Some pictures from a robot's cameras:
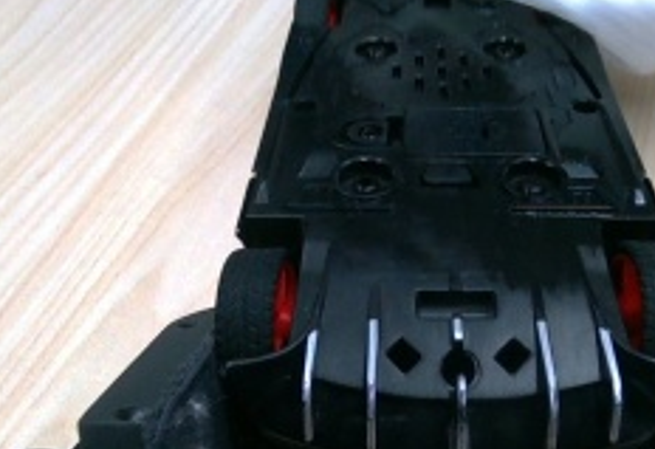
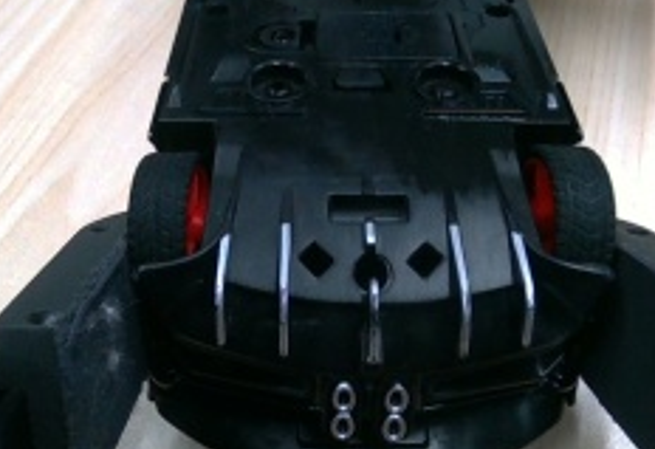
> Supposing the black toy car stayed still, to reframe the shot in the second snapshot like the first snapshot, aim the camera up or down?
up
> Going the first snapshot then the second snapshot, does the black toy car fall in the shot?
no
